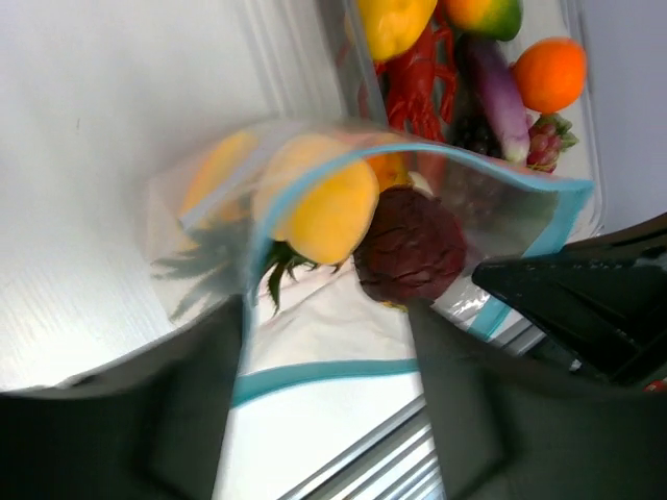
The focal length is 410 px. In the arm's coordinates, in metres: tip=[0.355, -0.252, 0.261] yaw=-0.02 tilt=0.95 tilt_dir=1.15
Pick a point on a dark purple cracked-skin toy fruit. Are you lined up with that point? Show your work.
Dark purple cracked-skin toy fruit: pixel (411, 252)
Where the gripper would land, going straight down: (199, 268)
Offset right in the image ≈ 0.069 m
Offset up in the image ≈ 0.019 m
Image right, in the arm's axes = (cos(yaw), sin(yaw)) = (cos(-0.02), sin(-0.02)) = (1.000, -0.020)
Image up, in the arm's axes = (-sin(yaw), cos(yaw)) = (0.020, 1.000)
Move = offset right × image right + offset up × image up = 0.069 × (1.000, -0.020) + 0.019 × (0.020, 1.000) = (0.069, 0.018) m
Goal = tip + move = (0.355, -0.252) + (0.069, 0.018) = (0.424, -0.234) m
Length of the move = √(0.069² + 0.018²) = 0.071 m
Lined up (within 0.02 m)? 0.071 ≥ 0.02, so no
